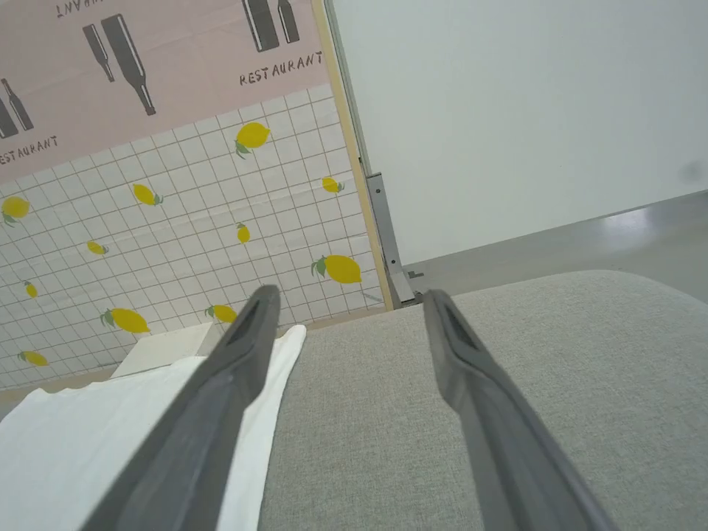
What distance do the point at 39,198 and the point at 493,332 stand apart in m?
0.99

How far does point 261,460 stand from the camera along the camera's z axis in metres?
0.27

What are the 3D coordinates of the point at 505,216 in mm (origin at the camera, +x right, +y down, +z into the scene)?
(439, -141, 1065)

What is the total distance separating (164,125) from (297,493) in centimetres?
76.4

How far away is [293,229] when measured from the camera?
33.56 inches

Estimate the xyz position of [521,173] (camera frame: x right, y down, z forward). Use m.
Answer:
(0.462, -0.252, 1.013)

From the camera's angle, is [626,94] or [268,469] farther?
[626,94]

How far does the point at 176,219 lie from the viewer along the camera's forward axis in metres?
0.83

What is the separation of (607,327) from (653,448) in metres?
0.12

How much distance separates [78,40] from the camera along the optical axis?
66.4 centimetres

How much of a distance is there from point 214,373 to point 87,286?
1.05m

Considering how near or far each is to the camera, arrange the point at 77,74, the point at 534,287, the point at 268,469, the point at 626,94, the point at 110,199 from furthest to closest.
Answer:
the point at 626,94, the point at 110,199, the point at 77,74, the point at 534,287, the point at 268,469

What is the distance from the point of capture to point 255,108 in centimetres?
73.7

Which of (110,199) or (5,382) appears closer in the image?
(110,199)

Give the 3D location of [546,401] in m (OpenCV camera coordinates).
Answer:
(0.138, 0.097, 0.263)

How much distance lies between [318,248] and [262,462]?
0.64 metres

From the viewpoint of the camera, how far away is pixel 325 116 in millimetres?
749

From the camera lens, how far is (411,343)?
35.4 centimetres

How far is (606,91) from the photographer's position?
36.71 inches

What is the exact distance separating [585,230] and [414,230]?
1.756 feet

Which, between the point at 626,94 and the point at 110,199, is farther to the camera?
the point at 626,94

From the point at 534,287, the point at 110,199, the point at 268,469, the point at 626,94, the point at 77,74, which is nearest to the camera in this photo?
the point at 268,469

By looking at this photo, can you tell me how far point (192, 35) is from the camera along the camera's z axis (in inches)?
26.62
